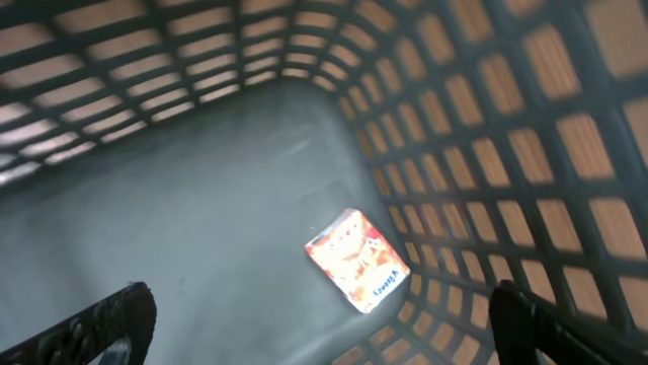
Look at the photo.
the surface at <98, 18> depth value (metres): 0.13
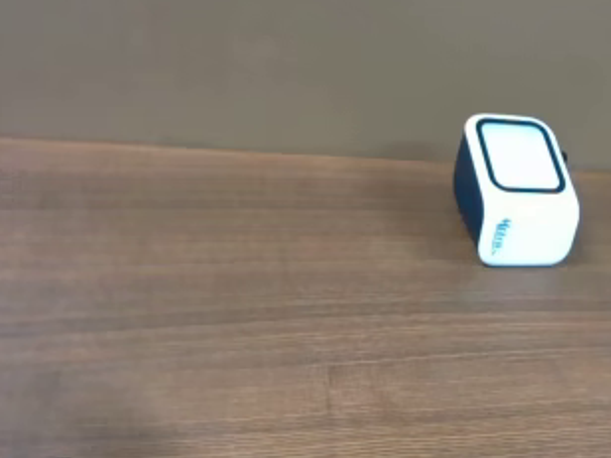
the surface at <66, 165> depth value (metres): 0.61
